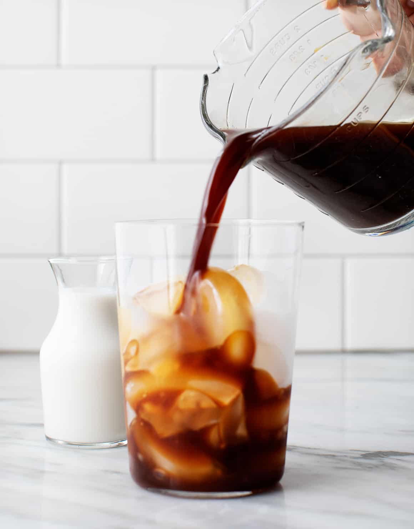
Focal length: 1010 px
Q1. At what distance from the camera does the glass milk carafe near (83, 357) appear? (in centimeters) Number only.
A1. 55.0

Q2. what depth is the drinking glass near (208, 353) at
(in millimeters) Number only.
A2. 459

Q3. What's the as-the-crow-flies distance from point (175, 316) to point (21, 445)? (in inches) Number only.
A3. 6.2

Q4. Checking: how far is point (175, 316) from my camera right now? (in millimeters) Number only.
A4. 463

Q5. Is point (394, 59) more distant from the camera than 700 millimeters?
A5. No

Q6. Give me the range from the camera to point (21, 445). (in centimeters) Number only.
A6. 56.7

